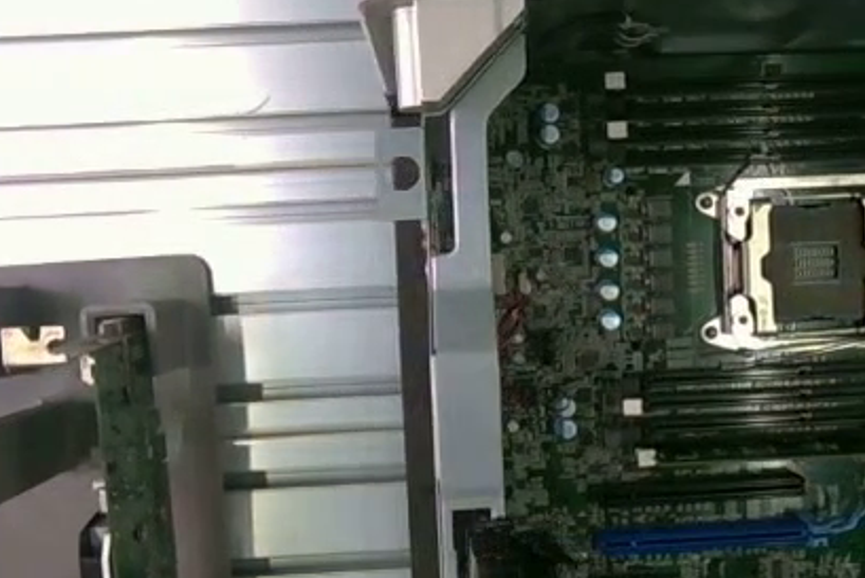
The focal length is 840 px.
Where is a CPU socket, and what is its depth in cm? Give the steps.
Pixel: (817, 248)
Opposite edges: (810, 177), (816, 351)
Apparent span = √((816 - 810)² + (351 - 177)²) = 174 px
Real span ≈ 7.5 cm
Depth = focal length · real span / apparent span = 840 · 7.5 / 174 = 36.2 cm
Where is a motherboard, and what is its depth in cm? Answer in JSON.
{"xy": [811, 314], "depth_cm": 35.8}
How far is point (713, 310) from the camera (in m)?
0.359
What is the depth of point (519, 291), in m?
0.356
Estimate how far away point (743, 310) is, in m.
0.357
